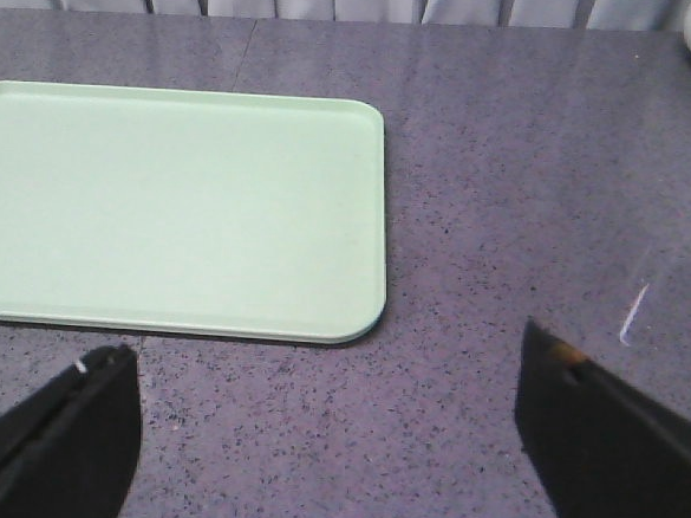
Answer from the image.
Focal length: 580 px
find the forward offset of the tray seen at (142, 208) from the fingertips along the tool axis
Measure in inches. 11.7 inches or so.
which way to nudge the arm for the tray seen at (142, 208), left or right Left, as far as I can tell.
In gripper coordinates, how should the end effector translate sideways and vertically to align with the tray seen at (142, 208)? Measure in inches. Move 5.0 inches to the left and 2.6 inches down.
